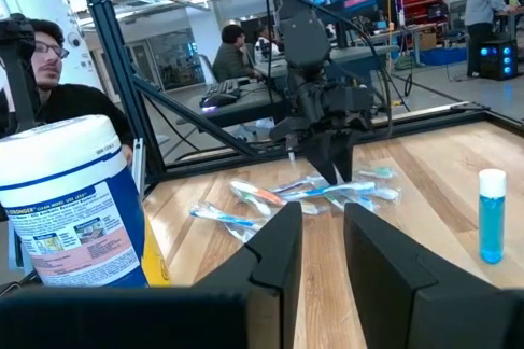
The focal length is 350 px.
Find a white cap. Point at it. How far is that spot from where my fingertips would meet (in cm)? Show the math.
Where the fingertips would meet: pixel (323, 215), depth ≈ 10.9 cm
White cap: pixel (491, 176), depth ≈ 32.4 cm
Forward = object depth - fingertip depth = 32.4 - 10.9 = 21.5 cm
Right of the fingertips ≈ 17.7 cm
Down from the fingertips ≈ 0.0 cm
Total distance = √(forward² + right² + down²) = √(21.5² + 17.7² + 0.0²) = 27.8 cm
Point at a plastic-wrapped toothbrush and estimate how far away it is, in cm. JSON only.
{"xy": [204, 210], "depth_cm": 57.1}
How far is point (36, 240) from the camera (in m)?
0.30
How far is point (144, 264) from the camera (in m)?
0.35
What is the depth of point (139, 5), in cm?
457.8
